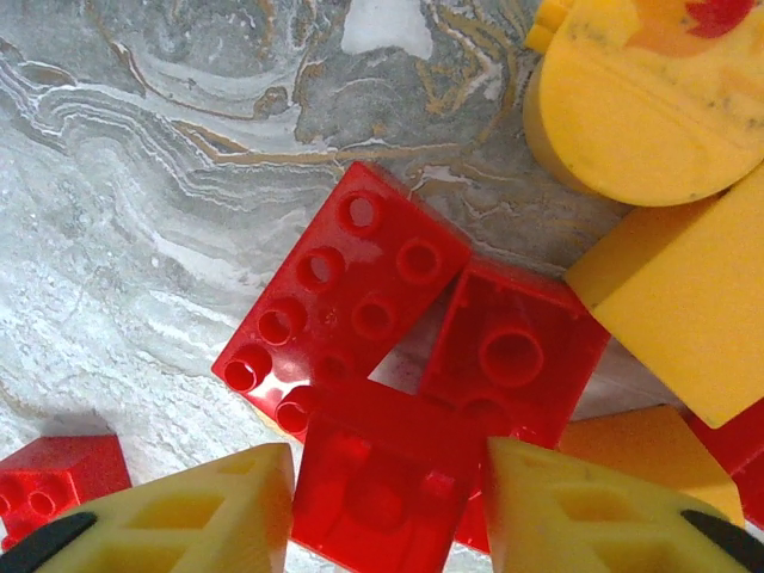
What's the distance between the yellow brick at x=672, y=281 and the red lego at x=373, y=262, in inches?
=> around 2in
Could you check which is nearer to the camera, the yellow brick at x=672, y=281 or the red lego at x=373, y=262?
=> the yellow brick
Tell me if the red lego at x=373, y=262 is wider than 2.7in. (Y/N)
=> N
